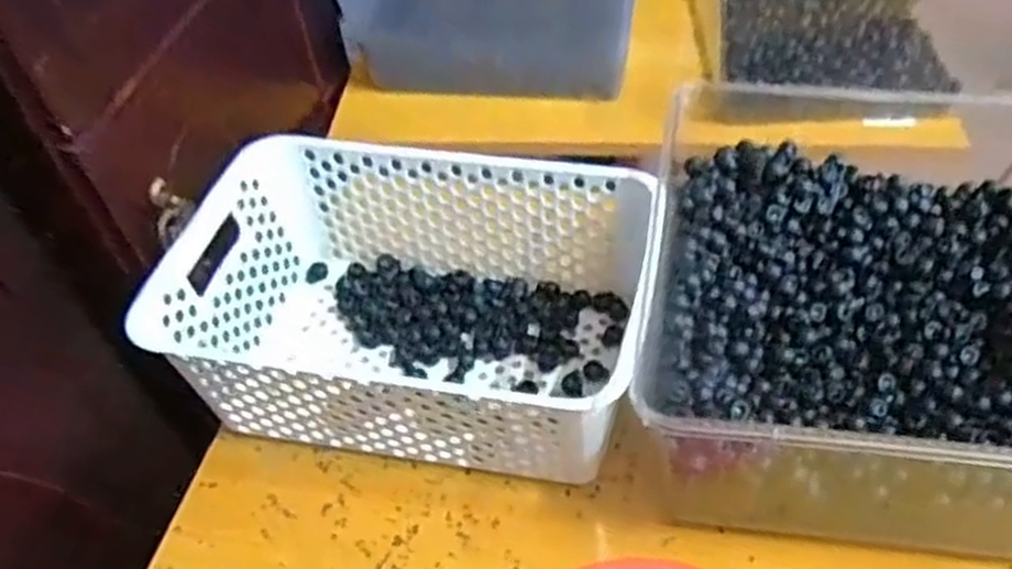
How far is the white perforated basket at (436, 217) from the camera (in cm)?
58.7
